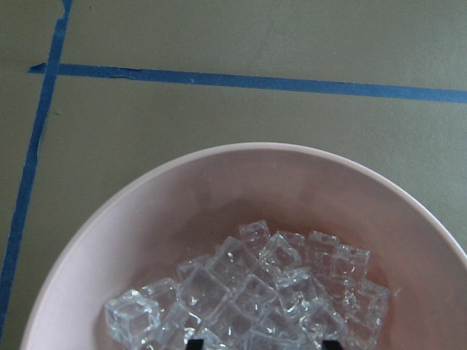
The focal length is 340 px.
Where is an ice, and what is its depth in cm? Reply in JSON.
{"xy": [132, 315], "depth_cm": 18.9}
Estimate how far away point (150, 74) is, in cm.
26.9
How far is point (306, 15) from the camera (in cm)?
27.9
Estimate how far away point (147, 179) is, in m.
0.153
